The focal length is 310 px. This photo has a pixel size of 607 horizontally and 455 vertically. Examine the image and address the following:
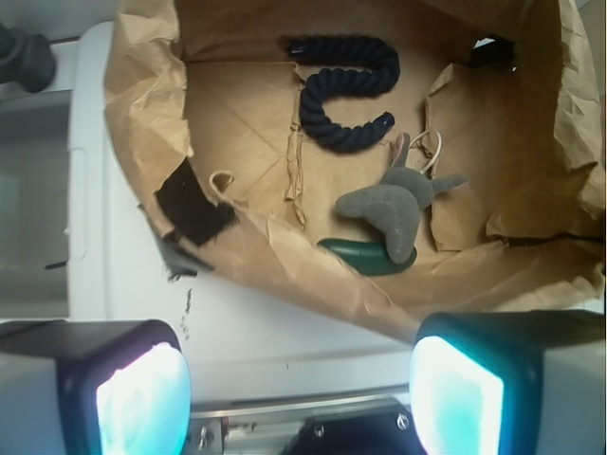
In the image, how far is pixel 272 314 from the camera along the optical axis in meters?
0.230

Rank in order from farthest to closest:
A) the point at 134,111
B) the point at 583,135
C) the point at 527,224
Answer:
the point at 527,224, the point at 583,135, the point at 134,111

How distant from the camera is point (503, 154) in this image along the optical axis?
0.791 feet

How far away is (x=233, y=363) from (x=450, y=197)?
209mm

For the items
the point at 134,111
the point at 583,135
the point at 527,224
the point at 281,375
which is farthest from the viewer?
the point at 281,375

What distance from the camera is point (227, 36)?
228 mm

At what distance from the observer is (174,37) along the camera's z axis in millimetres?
122

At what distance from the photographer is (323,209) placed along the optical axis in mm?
239

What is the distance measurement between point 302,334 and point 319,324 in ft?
0.047

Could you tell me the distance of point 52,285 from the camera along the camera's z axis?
22.5 cm

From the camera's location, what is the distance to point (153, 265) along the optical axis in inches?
8.93

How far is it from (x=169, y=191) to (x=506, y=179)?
0.828ft

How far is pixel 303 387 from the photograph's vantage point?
0.227m

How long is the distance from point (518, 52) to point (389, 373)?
246 millimetres

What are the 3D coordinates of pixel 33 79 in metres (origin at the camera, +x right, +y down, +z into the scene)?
(-0.199, -0.119, 0.223)

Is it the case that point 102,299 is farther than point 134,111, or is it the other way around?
point 102,299

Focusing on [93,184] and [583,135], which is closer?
[583,135]

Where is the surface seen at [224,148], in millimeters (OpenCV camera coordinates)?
(-48, -63, 236)

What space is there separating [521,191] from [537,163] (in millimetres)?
26

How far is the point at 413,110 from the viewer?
251mm

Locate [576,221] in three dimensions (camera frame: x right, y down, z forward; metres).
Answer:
(0.145, -0.005, 0.145)

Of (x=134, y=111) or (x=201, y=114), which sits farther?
(x=201, y=114)

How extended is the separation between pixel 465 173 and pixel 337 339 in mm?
167
